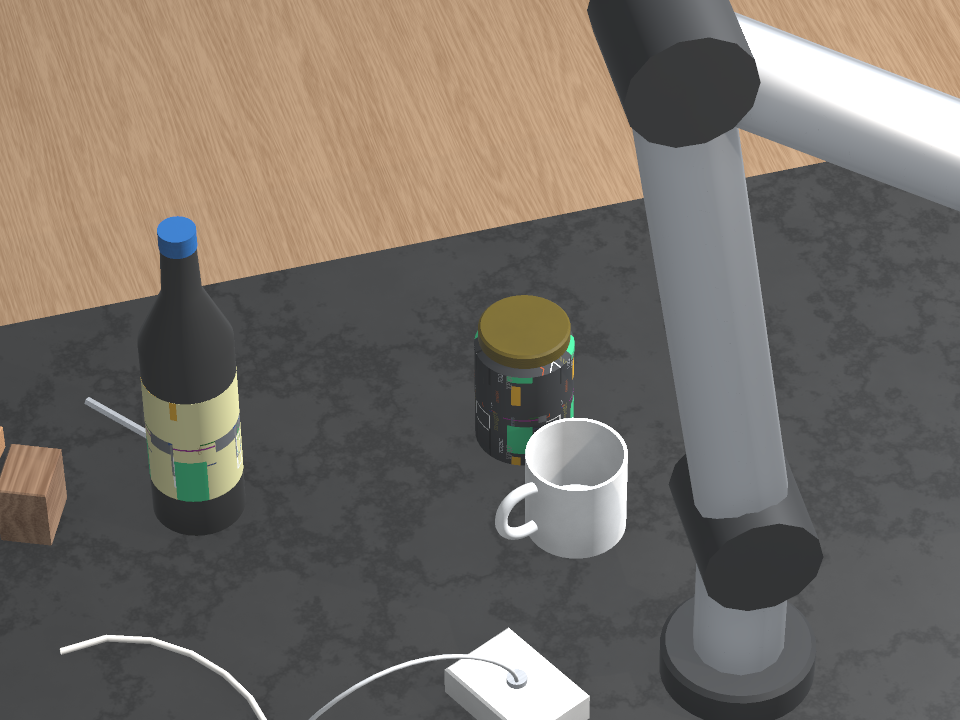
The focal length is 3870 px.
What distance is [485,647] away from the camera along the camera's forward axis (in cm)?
301.4

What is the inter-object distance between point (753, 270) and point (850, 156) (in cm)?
14.8

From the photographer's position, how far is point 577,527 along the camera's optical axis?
3096 mm

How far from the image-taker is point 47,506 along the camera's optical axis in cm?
310.5

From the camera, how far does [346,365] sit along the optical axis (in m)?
3.284

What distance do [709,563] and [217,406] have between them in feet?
1.431

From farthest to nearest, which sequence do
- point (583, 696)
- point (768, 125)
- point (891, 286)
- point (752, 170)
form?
point (752, 170)
point (891, 286)
point (583, 696)
point (768, 125)

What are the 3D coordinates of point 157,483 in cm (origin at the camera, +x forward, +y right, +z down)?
(312.1, -26.0, 10.0)

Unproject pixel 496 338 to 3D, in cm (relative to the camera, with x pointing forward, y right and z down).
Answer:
(312.3, 1.3, -1.7)

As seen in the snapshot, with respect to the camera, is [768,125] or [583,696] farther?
[583,696]

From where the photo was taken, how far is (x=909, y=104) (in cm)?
258.8

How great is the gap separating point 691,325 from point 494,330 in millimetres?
432

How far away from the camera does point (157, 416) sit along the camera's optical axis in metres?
3.060

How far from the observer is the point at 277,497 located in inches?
124.92

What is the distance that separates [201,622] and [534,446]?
30.2cm

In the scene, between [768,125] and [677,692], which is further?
[677,692]

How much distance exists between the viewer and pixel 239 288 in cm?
335.4

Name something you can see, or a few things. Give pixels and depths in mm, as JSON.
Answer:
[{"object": "block", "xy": [31, 494], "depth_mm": 3097}, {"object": "mug", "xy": [571, 489], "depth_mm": 3068}]
